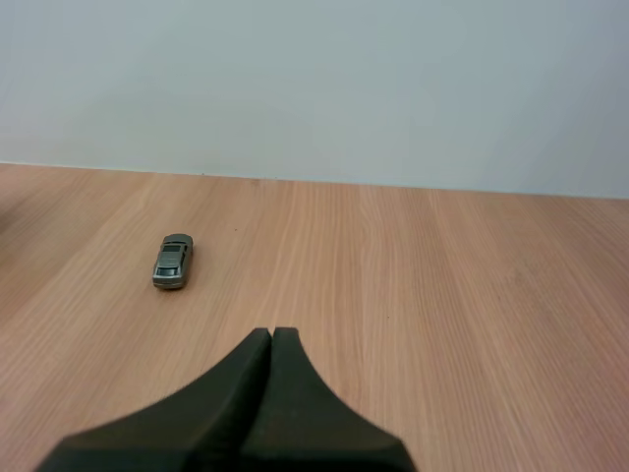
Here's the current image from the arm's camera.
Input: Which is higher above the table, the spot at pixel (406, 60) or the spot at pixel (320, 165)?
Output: The spot at pixel (406, 60) is higher.
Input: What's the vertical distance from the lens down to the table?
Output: The camera is at 221 millimeters.
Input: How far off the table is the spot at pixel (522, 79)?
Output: Its height is 136 millimeters.
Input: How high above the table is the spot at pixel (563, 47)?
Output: It's 169 millimeters up.
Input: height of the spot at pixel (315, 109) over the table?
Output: It's 92 millimeters up.
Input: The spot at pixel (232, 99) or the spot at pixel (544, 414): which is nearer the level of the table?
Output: It's the spot at pixel (544, 414).
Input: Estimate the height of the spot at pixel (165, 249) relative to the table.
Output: It's 22 millimeters up.
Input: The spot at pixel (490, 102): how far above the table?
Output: It's 111 millimeters up.
